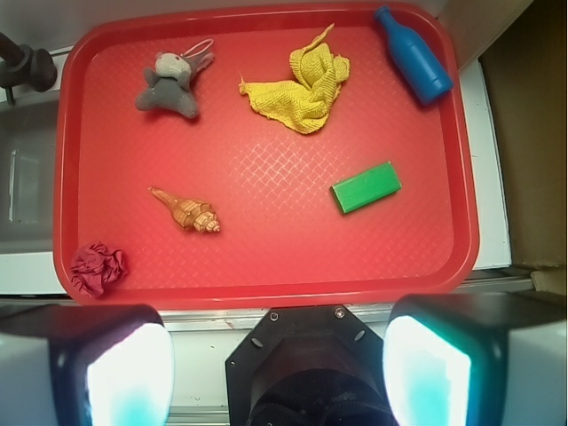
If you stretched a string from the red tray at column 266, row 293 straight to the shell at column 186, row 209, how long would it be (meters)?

0.109 m

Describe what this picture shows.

A robot's wrist or gripper camera looks down at a red tray holding a handful of small, scattered objects, with the gripper's glowing fingers at the bottom edge.

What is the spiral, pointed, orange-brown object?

It is a seashell.

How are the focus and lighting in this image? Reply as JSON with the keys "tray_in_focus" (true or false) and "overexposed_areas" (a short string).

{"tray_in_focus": true, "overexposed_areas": "the bright glowing patches on the gripper fingers at the bottom left and bottom right"}

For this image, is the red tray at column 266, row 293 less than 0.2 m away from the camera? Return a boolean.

False

